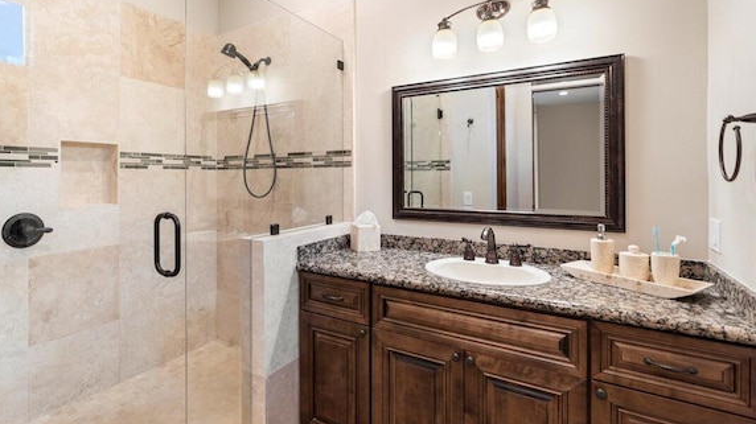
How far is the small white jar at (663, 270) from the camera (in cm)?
142.3
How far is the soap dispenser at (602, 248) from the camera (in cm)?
159.9
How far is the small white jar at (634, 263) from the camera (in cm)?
149.5
